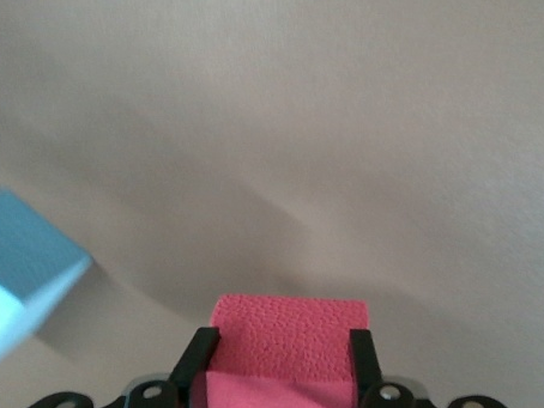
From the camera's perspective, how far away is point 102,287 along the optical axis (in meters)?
0.271

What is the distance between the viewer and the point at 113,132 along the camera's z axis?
0.807 feet

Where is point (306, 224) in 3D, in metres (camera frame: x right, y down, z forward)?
(0.018, 0.011, 0.244)

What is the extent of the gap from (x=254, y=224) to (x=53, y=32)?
0.453 feet

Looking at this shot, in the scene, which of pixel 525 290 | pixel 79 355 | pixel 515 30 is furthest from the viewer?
pixel 79 355

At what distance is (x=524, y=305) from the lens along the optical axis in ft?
0.787

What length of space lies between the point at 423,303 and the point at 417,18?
14.7 centimetres

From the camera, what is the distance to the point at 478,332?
247 millimetres

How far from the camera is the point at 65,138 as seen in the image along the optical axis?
25.0cm

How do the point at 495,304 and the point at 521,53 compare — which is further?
the point at 495,304

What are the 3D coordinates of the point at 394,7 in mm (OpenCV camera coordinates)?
(58, -92, 211)

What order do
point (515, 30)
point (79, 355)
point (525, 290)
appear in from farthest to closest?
point (79, 355) > point (525, 290) > point (515, 30)

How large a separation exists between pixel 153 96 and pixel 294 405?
0.165 meters

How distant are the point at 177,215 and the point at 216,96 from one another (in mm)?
67

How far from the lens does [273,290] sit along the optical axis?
257mm

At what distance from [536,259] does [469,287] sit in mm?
38

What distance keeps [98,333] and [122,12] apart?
0.177 meters

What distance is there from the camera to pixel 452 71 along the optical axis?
21.5 centimetres

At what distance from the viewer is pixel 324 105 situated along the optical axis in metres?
0.227

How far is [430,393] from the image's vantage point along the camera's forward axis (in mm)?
261

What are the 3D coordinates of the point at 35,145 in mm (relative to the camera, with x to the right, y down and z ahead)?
(-124, -31, 254)

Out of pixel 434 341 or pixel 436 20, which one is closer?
pixel 436 20

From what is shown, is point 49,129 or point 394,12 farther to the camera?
point 49,129
